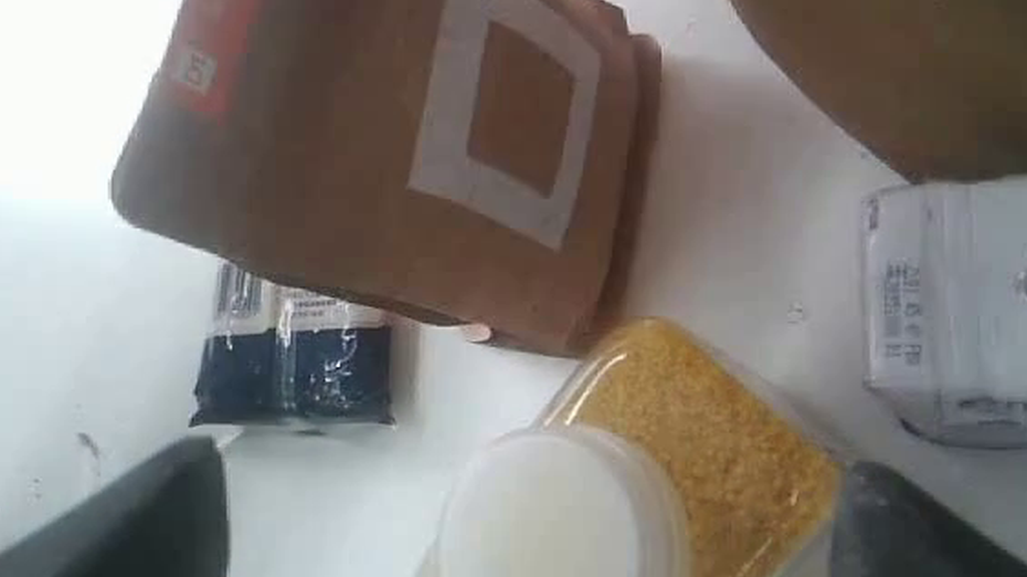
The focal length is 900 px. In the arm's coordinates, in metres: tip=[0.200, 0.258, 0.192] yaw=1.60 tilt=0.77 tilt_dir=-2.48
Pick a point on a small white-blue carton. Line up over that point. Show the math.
Small white-blue carton: pixel (978, 307)
Spot straight below the gripper: (601, 512)
Offset right in the picture ≈ 0.052 m
Offset up in the picture ≈ 0.038 m
Picture right, in the arm's axes = (cos(yaw), sin(yaw)) = (cos(1.60), sin(1.60)) = (-0.029, 1.000)
Picture up, in the arm's axes = (-sin(yaw), cos(yaw)) = (-1.000, -0.029)
Move = offset right * picture right + offset up * picture up = 0.052 * (-0.029, 1.000) + 0.038 * (-1.000, -0.029) = (-0.040, 0.051) m
New position = tip + move = (0.200, 0.258) + (-0.040, 0.051) = (0.160, 0.309) m
Distance to move = sqrt((-0.040)^2 + 0.051^2) = 0.065 m
Lined up before moving (within 0.02 m)? 0.065 >= 0.02, so no
